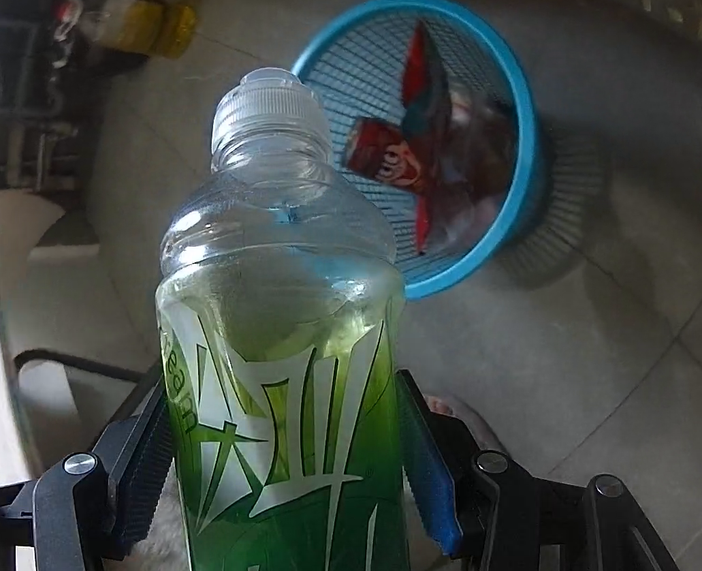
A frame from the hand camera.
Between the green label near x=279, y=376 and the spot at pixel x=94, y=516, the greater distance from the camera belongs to the green label near x=279, y=376.
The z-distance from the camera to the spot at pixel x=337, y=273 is 100 mm.
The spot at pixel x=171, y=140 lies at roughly 946 mm from the camera.
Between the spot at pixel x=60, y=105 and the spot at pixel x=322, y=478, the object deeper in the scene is the spot at pixel x=60, y=105.
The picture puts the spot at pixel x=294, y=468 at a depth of 81 mm.
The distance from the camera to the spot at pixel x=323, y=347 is 91 mm.
